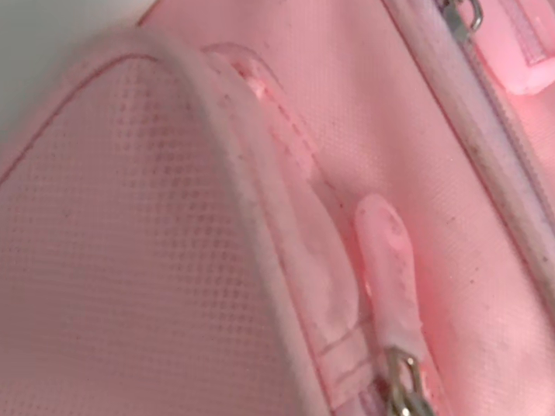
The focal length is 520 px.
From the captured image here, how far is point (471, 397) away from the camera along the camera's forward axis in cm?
9.5

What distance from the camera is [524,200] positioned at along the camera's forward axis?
0.099 meters

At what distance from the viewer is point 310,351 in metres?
0.083

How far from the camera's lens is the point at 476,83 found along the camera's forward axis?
10.7 centimetres

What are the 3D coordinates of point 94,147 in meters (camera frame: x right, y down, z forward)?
(-0.037, -0.011, 0.121)

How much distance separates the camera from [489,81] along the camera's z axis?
108 mm

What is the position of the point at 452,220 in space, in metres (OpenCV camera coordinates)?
(0.036, 0.002, 0.102)

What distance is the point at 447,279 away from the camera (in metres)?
0.100

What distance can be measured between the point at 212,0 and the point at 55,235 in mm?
62

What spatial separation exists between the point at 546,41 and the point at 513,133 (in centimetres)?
2.2

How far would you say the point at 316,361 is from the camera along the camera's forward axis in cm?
8.2

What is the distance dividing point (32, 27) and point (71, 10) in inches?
0.46

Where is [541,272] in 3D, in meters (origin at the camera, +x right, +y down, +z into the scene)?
(0.053, 0.012, 0.096)

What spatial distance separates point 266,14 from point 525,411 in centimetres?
9.9

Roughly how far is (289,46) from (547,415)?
93 mm

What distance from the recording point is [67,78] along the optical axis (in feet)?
0.408

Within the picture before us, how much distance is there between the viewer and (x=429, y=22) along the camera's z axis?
0.360 feet
